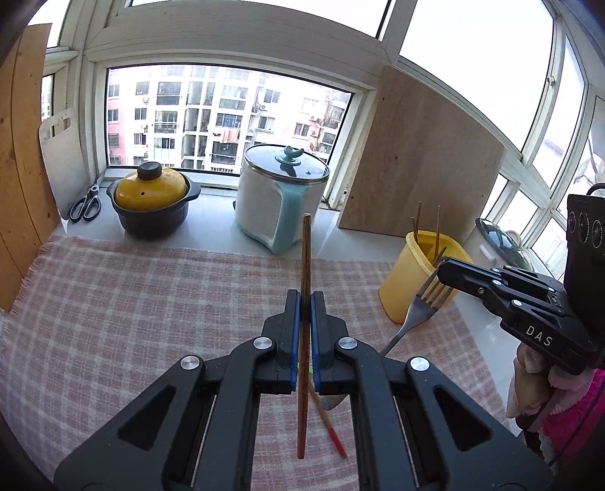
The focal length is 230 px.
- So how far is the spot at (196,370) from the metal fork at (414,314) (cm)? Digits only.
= 17.2
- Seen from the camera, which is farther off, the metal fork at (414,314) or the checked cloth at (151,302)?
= checked cloth
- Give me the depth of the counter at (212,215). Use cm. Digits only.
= 47.7
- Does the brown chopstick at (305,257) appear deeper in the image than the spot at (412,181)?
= no
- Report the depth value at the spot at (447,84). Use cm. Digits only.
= 48.7
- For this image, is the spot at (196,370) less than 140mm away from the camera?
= yes
